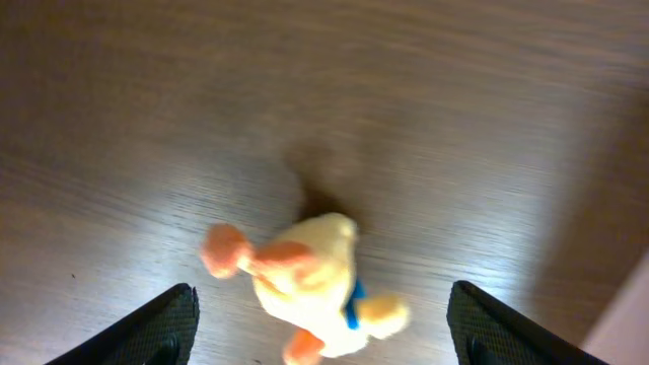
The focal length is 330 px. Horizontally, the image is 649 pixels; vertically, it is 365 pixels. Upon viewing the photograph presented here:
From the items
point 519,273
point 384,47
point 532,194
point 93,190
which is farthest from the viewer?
point 93,190

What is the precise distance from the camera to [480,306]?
0.08 metres

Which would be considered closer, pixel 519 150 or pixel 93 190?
pixel 519 150

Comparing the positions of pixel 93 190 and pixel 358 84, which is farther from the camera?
pixel 93 190

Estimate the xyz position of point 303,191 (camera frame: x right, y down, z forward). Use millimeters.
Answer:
(-17, 6, 244)

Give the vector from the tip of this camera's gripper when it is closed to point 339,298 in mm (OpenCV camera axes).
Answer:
(9, 41, 118)

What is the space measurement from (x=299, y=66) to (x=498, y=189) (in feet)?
0.51

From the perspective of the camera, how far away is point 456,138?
0.702 feet

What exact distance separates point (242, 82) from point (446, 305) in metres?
0.23

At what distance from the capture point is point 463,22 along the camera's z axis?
0.616 ft

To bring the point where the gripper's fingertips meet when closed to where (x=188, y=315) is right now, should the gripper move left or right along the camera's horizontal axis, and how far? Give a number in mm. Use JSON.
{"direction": "left", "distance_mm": 37}

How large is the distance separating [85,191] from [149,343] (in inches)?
10.17

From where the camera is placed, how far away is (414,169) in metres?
0.23

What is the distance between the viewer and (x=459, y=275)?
0.837 feet

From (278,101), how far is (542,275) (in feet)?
0.76

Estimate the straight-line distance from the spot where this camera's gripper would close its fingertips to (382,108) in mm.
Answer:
148

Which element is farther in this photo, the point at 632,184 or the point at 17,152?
the point at 17,152

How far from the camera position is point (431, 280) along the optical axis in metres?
0.26

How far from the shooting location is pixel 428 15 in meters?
0.19

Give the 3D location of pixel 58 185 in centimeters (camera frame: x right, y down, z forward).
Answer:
(-22.3, 0.1, 27.2)

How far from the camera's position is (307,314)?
211 mm

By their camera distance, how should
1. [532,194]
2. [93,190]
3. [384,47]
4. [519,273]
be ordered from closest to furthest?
[384,47] → [532,194] → [519,273] → [93,190]

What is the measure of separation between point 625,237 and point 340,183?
0.20 m

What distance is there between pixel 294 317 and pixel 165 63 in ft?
0.62

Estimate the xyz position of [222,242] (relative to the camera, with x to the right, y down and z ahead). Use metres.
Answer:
(-0.062, 0.036, 0.198)

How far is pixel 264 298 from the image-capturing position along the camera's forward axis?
8.31 inches

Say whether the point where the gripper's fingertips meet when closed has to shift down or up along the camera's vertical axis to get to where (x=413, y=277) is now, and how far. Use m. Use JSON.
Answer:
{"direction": "down", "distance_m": 0.041}
